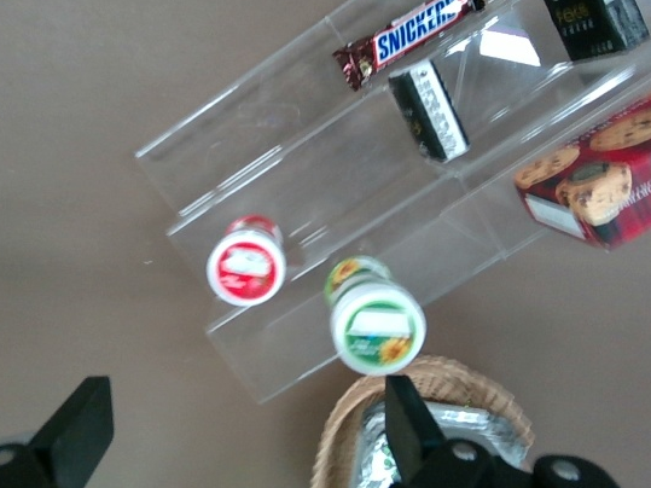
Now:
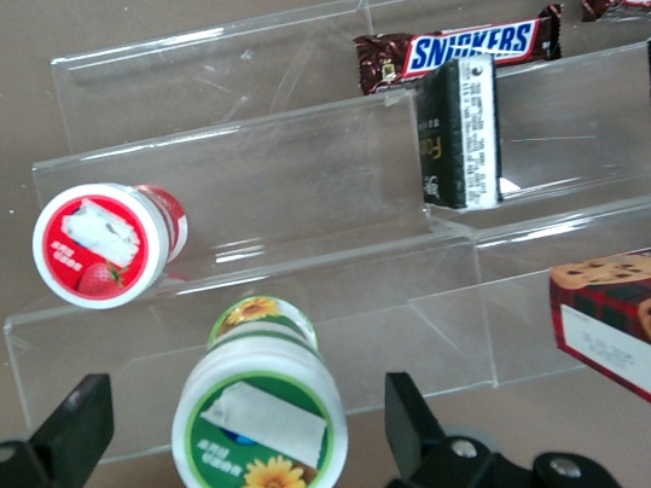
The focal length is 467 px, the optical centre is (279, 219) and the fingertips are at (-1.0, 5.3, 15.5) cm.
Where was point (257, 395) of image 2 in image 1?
[369, 314]
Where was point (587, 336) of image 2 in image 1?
[541, 212]
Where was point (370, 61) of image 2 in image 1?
[349, 64]
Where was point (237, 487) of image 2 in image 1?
[376, 359]
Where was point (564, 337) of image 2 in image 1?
[533, 215]
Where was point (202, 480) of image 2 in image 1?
[360, 362]
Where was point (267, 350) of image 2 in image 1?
[365, 291]
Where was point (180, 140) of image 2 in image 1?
[250, 179]
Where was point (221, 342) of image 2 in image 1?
[340, 296]
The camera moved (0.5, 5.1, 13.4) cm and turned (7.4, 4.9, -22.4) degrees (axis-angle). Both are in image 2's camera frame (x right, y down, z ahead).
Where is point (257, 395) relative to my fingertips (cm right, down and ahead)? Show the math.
In image 1: (369, 314)
Lens distortion: small
Without the rotation = (369, 314) rotated by (-7.4, -4.9, 22.4) degrees = (276, 397)
Parallax in x = 276 − 257 = 19 px
Pixels from centre = 276 − 279 = -3 px
Depth = (focal length × move right − pixels from centre × move ahead) / parallax = (467 × 0.5 − (-3) × 13.4) / 19 = (233.5 − (-40.2)) / 19 = 273.7 / 19 = 14.4 cm
Right of the camera = (x − centre x) × depth / focal length = (257 − 279) × 14.4 / 467 = -0.7 cm
Down from the camera = (y − centre y) × depth / focal length = (395 − 219) × 14.4 / 467 = 5.4 cm
Offset = (right, down, depth) − fingertips = (-0.7, 5.4, 14.4) − (-1.0, 5.3, 15.5) = (0.3, 0.1, -1.1) cm
Between the fingers? yes
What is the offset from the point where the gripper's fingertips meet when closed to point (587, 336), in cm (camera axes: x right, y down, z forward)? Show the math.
In image 1: (541, 212)
Lens distortion: small
Without the rotation = (541, 212) rotated by (-7.4, -4.9, 22.4) degrees = (468, 361)
Parallax in x = 468 − 587 = -119 px
Pixels from centre = 468 − 279 = 189 px
Depth = (focal length × move right − pixels from centre × move ahead) / parallax = (467 × 0.5 − 189 × 13.4) / (-119) = (233.5 − 2532.6) / (-119) = -2299.1 / (-119) = 19.3 cm
Right of the camera ≈ 12.9 cm
Down from the camera ≈ 4.9 cm
Offset = (right, down, depth) − fingertips = (12.9, 4.9, 19.3) − (-1.0, 5.3, 15.5) = (13.9, -0.4, 3.8) cm
Between the fingers? no
